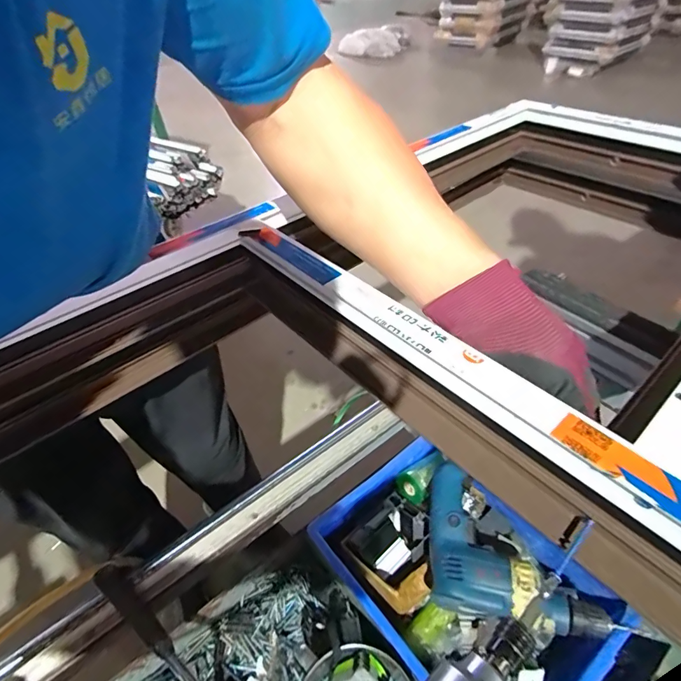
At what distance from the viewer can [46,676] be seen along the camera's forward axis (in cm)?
43.1

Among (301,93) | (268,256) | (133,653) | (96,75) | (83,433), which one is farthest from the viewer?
(133,653)

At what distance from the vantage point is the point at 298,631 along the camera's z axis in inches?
23.88

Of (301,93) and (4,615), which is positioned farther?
(4,615)

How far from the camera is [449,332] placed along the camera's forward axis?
33.1 cm

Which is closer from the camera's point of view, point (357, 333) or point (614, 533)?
point (614, 533)

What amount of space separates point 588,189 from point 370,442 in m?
0.571

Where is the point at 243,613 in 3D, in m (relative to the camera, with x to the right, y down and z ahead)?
(-0.140, 0.393, 0.609)

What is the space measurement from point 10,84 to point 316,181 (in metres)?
0.191

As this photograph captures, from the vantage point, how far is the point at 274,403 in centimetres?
146.0

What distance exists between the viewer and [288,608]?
2.041 feet

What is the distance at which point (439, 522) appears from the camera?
1.856 ft

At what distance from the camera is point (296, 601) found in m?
0.629

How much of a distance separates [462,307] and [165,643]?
1.622 ft

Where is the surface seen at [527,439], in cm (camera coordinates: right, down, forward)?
(12.4, 6.6, 28.0)

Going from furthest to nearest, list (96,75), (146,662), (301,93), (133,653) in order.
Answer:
(133,653), (146,662), (301,93), (96,75)

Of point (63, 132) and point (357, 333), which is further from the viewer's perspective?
point (357, 333)

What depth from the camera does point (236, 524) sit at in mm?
520

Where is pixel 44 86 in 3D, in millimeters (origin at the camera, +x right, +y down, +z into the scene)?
(-141, -121, 202)

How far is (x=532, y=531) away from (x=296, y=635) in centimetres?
36.9

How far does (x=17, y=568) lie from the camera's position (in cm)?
117.0

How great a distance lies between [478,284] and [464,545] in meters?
0.379

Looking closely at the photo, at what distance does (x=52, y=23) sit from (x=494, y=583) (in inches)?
24.18
